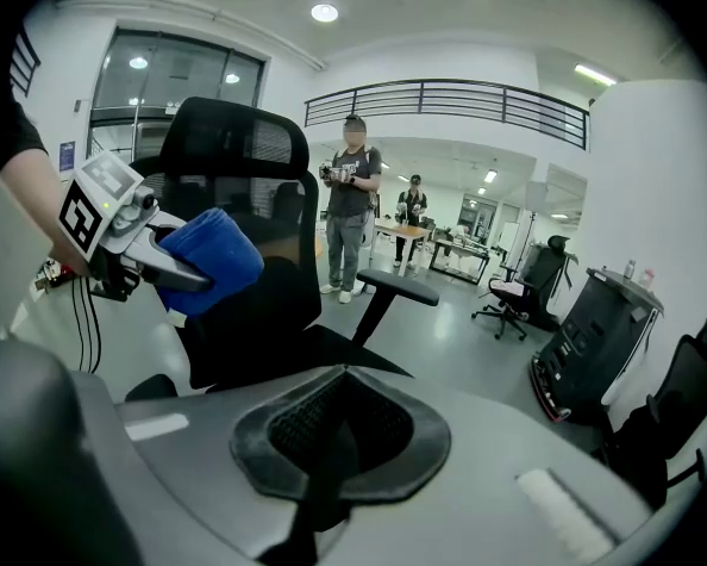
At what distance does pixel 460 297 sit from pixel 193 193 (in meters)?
2.841

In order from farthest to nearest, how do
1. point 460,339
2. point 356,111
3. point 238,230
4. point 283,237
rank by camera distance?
point 356,111 > point 460,339 > point 283,237 > point 238,230

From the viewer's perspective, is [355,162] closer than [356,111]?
Yes

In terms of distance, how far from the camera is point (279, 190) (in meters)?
0.439

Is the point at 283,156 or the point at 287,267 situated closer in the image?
the point at 283,156

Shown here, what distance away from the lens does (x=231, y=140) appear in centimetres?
26.3

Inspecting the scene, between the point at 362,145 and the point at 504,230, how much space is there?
6185 millimetres

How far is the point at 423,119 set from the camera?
8.239 feet

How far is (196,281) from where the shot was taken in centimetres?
16.0

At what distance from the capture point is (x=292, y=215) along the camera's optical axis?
0.489m

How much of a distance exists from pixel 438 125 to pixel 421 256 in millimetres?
2436

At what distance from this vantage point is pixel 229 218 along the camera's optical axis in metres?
0.157

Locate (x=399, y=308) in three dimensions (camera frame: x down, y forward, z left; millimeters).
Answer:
(278, 1962, -507)

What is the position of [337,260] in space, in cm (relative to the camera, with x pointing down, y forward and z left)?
(-24.5, 192.5, 17.3)

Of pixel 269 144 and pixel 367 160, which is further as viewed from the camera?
pixel 367 160

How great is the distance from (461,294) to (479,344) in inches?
44.20

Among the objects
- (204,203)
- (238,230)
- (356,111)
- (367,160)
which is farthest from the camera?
(356,111)

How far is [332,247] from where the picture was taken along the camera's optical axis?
1822mm

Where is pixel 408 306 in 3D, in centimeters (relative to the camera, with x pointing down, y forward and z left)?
(27.2, 200.3, -62.9)

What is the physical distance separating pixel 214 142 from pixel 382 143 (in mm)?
4341

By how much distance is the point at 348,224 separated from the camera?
1598 mm

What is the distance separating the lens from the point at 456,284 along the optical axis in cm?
282.4

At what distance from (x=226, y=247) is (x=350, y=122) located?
5.525ft
